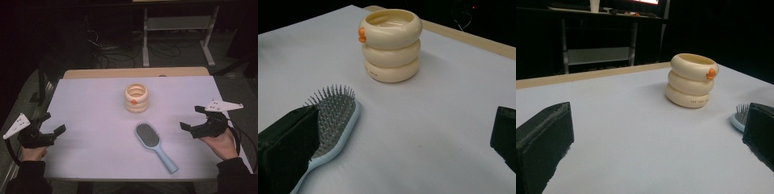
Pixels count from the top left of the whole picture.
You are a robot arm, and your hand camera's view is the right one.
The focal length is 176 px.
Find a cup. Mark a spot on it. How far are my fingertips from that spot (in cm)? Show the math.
Where the fingertips would meet: pixel (657, 108), depth ~ 11.4 cm
Cup: pixel (692, 80), depth ~ 35.4 cm
Forward = object depth - fingertip depth = 35.4 - 11.4 = 24.0 cm
Right of the fingertips ~ 9.0 cm
Down from the fingertips ~ -4.1 cm
Total distance = sqrt(forward**2 + right**2 + down**2) = sqrt(24.0**2 + 9.0**2 + (-4.1)**2) = 26.0 cm
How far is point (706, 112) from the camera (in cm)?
38.3
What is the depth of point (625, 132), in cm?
29.4
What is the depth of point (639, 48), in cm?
239.8
